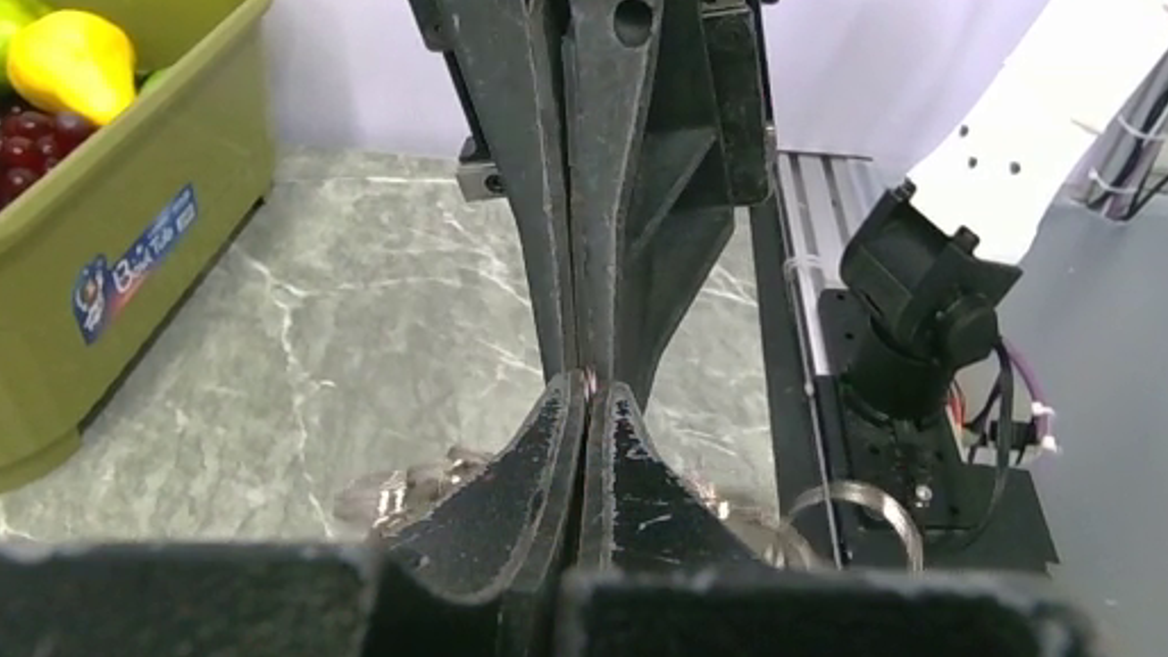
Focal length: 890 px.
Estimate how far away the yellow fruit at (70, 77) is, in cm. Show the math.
Actual size ≈ 6.9 cm
Endpoints: (61, 112), (87, 13)
Apparent size = √((87 - 61)² + (112 - 13)²) = 102 px
Distance from the camera = focal length · actual size / apparent size = 890 · 6.9 / 102 = 60.2 cm
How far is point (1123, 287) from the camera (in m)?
0.699
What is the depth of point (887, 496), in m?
0.511
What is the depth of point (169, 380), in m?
0.541
